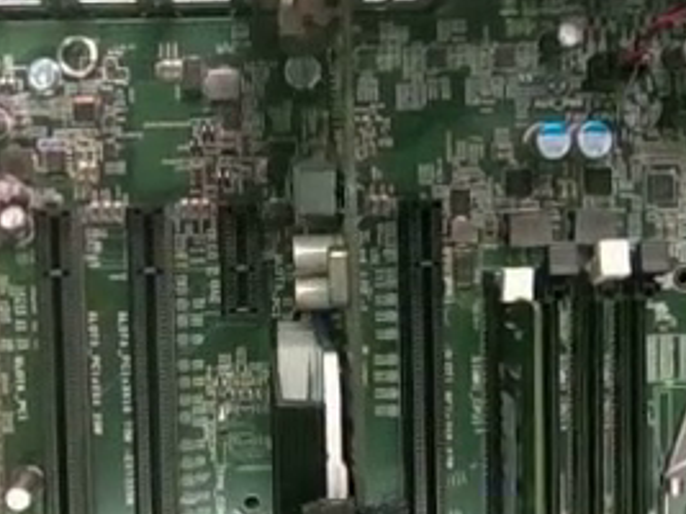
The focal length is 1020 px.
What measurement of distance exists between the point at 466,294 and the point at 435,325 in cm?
1.0

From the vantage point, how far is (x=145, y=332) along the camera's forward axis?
23.1cm

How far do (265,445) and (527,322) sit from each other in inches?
2.62

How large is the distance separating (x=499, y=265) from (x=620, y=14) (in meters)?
0.063

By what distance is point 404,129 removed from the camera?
0.764 feet

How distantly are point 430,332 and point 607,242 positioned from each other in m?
0.045

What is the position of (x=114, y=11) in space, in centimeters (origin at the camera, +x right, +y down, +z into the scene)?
(-5.1, -5.5, 22.2)

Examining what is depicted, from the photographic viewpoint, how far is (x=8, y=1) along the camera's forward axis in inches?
8.30

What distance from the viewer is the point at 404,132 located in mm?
233

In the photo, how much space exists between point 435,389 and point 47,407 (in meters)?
0.089

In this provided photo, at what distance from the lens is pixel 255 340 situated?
23.3 centimetres

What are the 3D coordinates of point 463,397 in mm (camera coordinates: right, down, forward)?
(28, 32, 237)

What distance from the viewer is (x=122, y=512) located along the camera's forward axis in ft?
0.761

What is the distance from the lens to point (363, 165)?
23.3 cm

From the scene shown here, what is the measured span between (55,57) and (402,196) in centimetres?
8.5

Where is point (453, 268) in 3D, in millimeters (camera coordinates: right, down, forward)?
(25, 3, 235)

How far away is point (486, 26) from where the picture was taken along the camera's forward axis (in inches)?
9.14

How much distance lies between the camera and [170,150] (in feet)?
0.753
